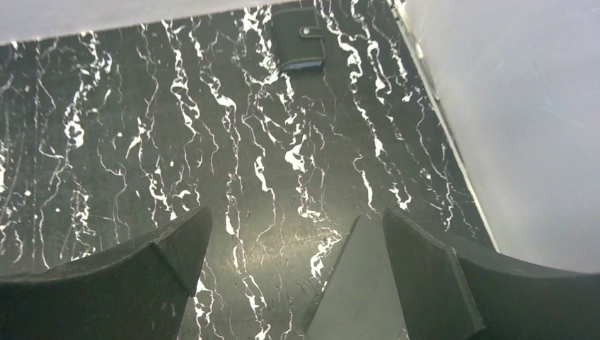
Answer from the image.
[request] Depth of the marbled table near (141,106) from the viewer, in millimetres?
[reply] The marbled table near (141,106) sits about 456 millimetres away.
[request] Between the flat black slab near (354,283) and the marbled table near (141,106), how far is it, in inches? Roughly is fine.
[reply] Roughly 15 inches in a straight line.
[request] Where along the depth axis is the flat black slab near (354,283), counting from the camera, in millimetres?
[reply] 372 millimetres or so.
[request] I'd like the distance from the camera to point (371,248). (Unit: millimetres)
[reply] 387 millimetres from the camera.
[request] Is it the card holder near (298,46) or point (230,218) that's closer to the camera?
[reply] I'd say point (230,218).
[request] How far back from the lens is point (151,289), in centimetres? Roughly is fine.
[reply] Close to 9 centimetres.
